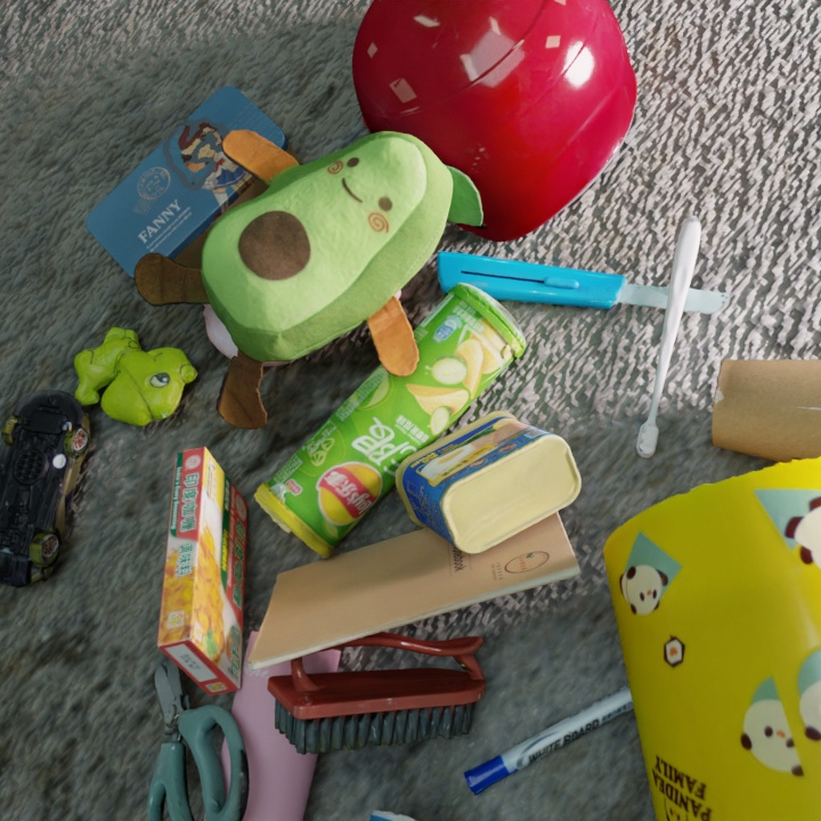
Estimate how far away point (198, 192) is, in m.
0.825
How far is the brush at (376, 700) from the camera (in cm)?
68.3
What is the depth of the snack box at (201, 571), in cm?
72.6
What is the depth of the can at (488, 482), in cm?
70.4
